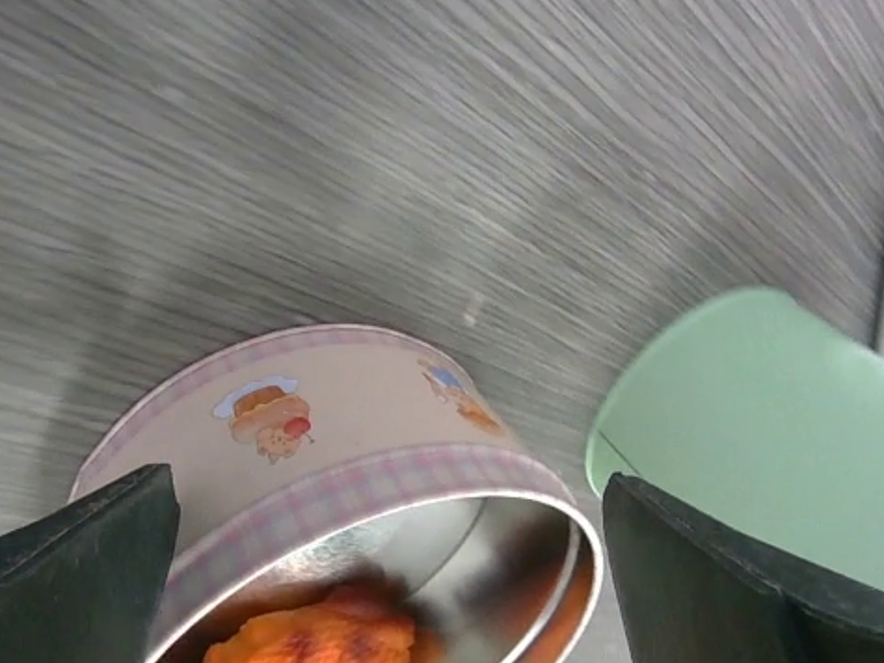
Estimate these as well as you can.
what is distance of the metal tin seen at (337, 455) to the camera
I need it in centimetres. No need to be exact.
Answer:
Its depth is about 14 centimetres.
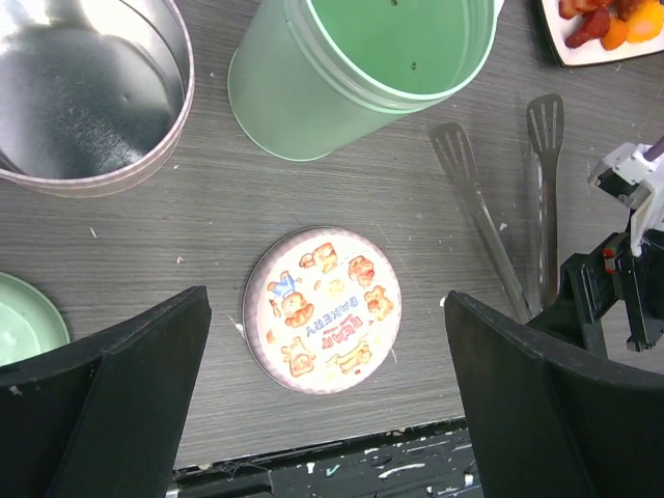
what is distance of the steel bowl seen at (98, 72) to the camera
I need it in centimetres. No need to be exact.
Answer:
Its depth is about 26 centimetres.
